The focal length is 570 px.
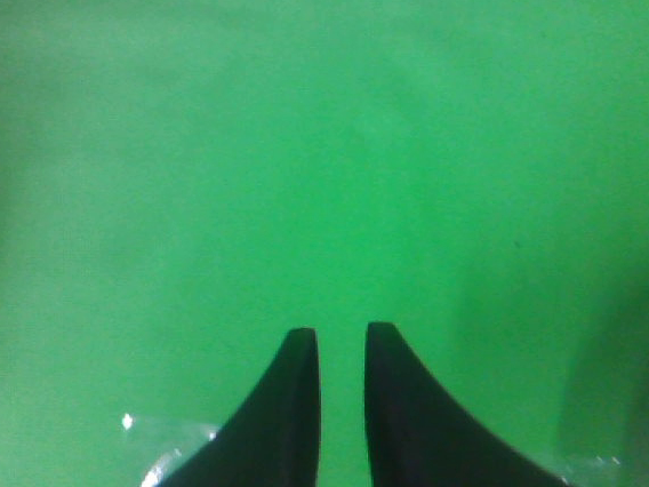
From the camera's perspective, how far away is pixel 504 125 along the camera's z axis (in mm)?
246

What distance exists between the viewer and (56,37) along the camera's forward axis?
0.30 m

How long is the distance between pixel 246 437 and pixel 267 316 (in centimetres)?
17.9

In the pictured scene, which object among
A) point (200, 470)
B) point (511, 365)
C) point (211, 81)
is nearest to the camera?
point (200, 470)

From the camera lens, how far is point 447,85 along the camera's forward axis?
0.25 meters

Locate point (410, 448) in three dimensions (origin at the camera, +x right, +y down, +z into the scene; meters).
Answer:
(0.012, 0.028, 0.079)

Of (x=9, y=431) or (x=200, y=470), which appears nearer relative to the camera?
(x=200, y=470)

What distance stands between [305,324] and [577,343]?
0.363 feet

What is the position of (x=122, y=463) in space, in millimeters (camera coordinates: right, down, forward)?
(-89, 97, 261)

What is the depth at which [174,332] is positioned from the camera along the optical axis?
0.26 metres

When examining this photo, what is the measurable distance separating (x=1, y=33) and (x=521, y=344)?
311 mm

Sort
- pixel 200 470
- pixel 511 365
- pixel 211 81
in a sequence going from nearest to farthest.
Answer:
1. pixel 200 470
2. pixel 511 365
3. pixel 211 81

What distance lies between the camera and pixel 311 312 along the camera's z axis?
9.93 inches

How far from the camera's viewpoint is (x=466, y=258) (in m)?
0.24

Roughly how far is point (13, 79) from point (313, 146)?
0.17 m

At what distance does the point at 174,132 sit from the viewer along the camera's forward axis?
0.919ft

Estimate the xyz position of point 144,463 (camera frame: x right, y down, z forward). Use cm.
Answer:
(-7.9, 9.6, 25.8)

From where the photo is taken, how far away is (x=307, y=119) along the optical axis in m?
0.27

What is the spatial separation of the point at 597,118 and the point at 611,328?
3.40 inches

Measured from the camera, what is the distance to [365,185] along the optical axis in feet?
0.84

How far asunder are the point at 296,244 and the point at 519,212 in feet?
0.32

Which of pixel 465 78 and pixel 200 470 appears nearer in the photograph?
pixel 200 470
